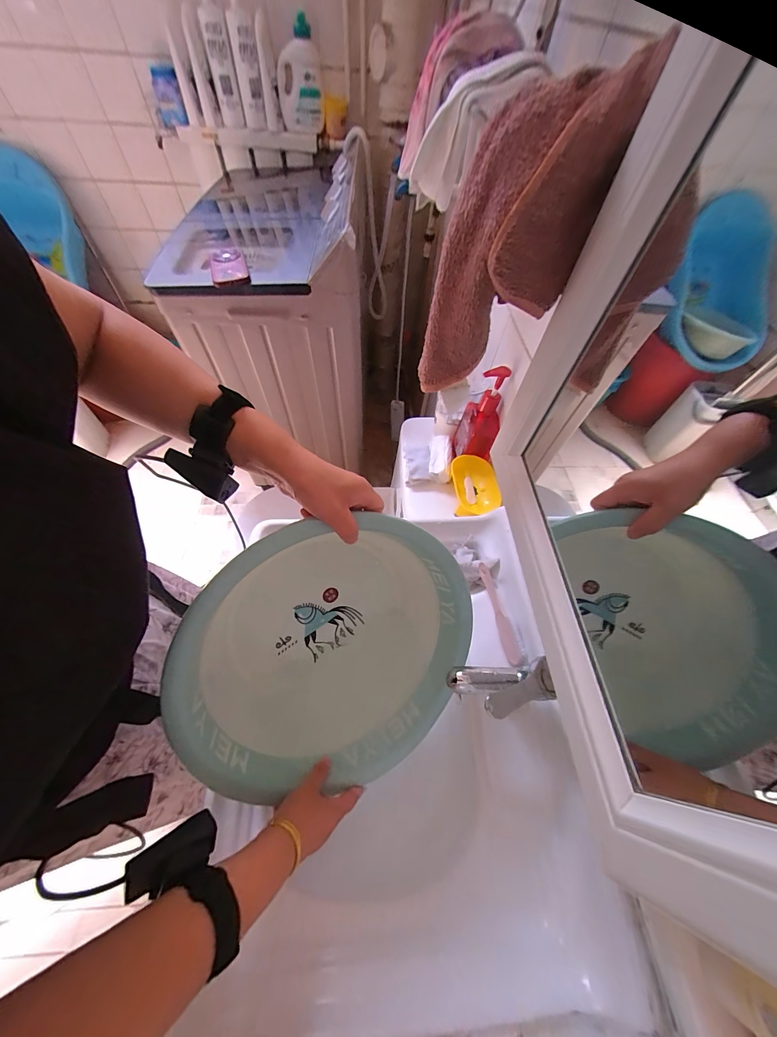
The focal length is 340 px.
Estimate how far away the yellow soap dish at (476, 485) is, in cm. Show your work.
Endpoints: (474, 455), (474, 516)
Actual size ≈ 12.8 cm
Size in the image = 516 - 455 = 61 px
Depth = focal length * actual size / size in the image = 340 * 12.8 / 61 = 71.3 cm
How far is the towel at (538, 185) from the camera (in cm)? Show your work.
Endpoints: (677, 26), (424, 391)
Actual size ≈ 34.2 cm
Size in the image = sqrt((677 - 424)^2 + (391 - 26)^2) = 444 px
Depth = focal length * actual size / size in the image = 340 * 34.2 / 444 = 26.2 cm
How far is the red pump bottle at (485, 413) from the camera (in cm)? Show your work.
Endpoints: (499, 366), (468, 455)
Actual size ≈ 19.6 cm
Size in the image = sqrt((499 - 468)^2 + (455 - 366)^2) = 94 px
Depth = focal length * actual size / size in the image = 340 * 19.6 / 94 = 70.9 cm
